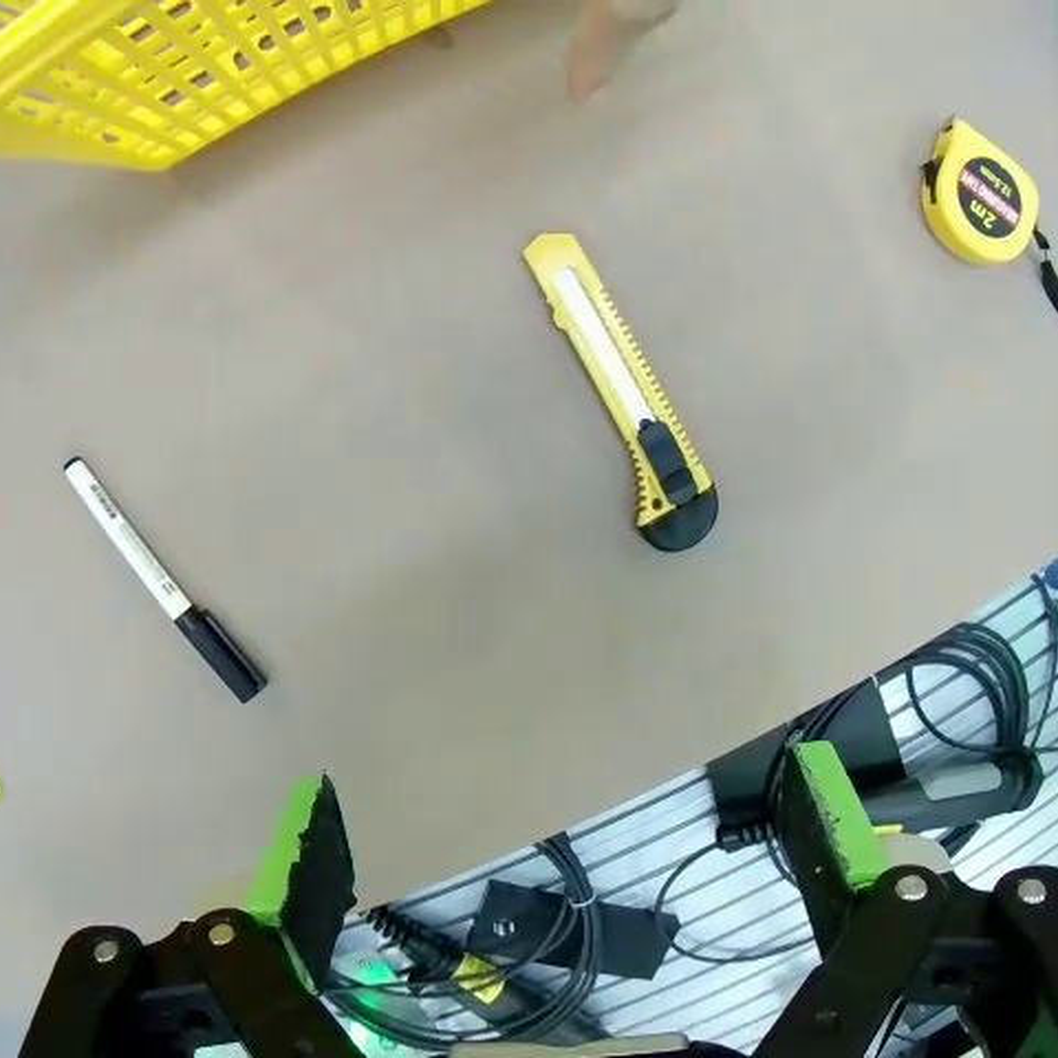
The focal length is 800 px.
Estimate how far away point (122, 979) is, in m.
0.083
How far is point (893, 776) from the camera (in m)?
0.521
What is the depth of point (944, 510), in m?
0.350
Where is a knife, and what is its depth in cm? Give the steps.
Pixel: (627, 395)
Edge pixels: (562, 235), (692, 546)
Apparent size = √((692 - 562)² + (546 - 235)²) = 337 px
Real size ≈ 14.3 cm
Distance from the camera = focal length × real size / apparent size = 800 × 14.3 / 337 = 33.9 cm
